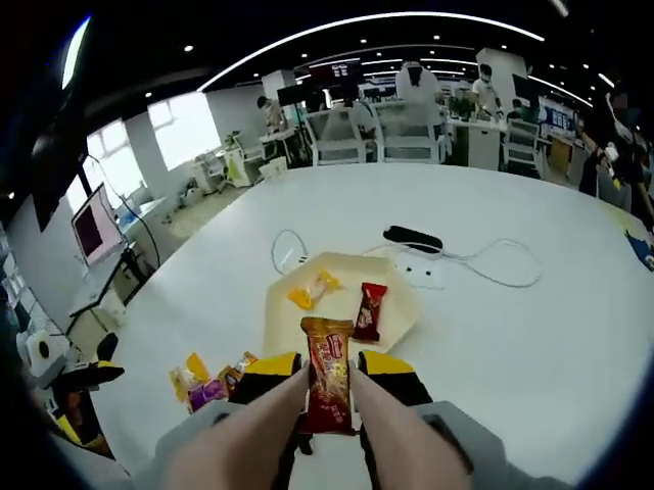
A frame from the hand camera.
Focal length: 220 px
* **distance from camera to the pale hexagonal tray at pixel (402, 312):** 26.6 cm.
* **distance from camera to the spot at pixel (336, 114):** 148.4 cm.
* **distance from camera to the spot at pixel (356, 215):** 50.6 cm.
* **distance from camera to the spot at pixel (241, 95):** 451.9 cm.
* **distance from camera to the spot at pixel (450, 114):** 209.3 cm.
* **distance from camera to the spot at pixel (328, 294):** 32.6 cm.
